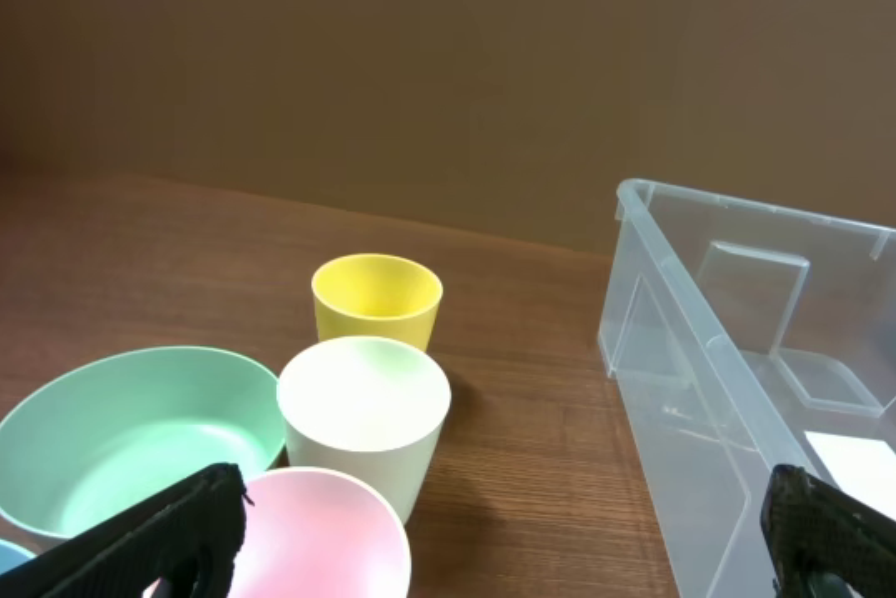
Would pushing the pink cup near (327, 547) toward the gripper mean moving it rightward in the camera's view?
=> Yes
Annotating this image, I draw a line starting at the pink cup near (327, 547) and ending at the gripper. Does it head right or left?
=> Right
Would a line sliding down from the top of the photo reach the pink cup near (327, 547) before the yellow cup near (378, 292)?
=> No
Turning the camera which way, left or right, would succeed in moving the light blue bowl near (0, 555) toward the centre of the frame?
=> Left
